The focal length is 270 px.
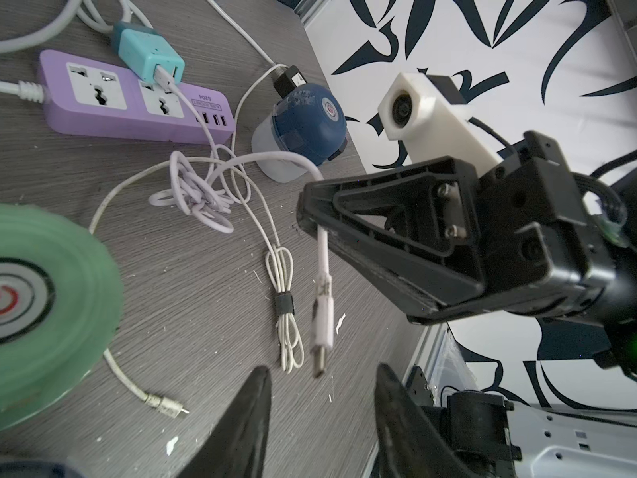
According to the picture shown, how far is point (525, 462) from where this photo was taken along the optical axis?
30.2cm

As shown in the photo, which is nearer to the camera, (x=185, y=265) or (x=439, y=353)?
(x=185, y=265)

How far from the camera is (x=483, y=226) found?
0.116m

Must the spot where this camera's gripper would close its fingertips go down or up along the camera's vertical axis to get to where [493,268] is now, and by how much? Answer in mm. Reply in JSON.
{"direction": "up", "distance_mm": 37}

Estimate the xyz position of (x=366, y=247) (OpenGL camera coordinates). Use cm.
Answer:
(2.0, -0.3, -10.9)

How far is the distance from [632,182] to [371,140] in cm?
55.9

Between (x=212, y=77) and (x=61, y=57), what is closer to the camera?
(x=61, y=57)

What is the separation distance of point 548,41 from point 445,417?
0.582 metres

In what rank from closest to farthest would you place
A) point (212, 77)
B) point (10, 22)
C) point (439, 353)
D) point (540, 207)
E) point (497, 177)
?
point (540, 207) < point (497, 177) < point (10, 22) < point (212, 77) < point (439, 353)

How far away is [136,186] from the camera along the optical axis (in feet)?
0.802

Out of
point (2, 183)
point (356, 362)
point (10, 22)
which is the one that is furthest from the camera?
point (356, 362)

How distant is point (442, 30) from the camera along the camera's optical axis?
0.508m

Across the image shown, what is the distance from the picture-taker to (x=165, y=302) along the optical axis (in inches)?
9.28

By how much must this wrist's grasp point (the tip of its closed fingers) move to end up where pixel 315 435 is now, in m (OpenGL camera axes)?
(-0.003, -0.162, -0.215)

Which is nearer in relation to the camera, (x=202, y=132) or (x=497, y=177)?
(x=497, y=177)

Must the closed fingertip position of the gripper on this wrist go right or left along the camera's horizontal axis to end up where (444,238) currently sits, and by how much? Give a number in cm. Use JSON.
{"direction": "right", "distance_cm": 5.4}

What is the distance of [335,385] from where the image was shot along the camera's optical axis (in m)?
0.356

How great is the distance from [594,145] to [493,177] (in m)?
0.509

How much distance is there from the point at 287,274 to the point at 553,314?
27.3 cm

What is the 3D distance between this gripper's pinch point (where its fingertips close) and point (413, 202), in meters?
0.090

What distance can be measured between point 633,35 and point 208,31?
607mm

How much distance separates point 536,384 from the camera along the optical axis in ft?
2.046

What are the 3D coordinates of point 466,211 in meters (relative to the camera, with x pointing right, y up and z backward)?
(0.064, 0.011, -0.115)

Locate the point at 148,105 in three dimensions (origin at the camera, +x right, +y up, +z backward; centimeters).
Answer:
(-15.6, 11.5, -24.1)

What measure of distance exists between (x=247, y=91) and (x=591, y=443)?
0.572 metres

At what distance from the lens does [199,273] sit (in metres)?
0.264

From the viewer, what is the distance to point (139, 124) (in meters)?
0.239
